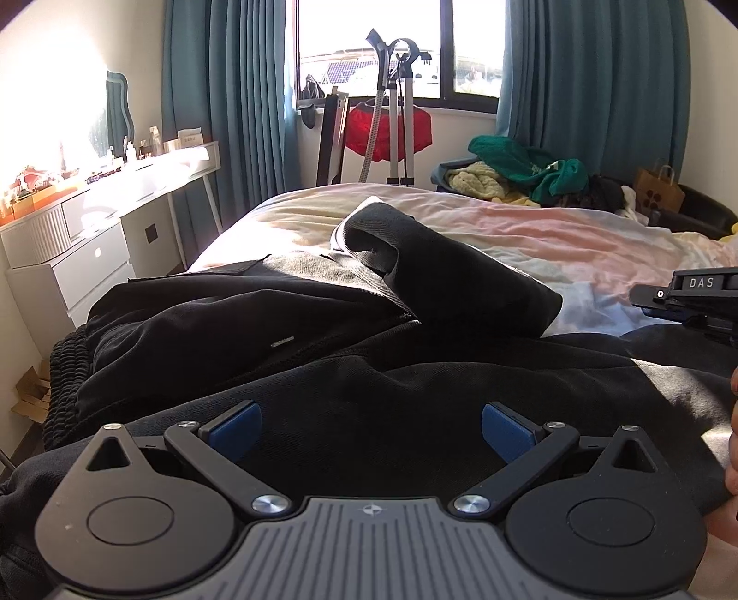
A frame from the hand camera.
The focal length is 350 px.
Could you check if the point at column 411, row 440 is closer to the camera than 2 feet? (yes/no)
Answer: Yes.
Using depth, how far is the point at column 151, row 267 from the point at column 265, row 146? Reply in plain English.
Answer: ~3.0 feet
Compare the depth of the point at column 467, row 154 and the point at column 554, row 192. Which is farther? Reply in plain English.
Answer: I'd go with the point at column 467, row 154.
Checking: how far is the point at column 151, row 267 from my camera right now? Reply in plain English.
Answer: About 5.4 feet.
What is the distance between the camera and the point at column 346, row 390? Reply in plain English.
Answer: Close to 0.7 feet.
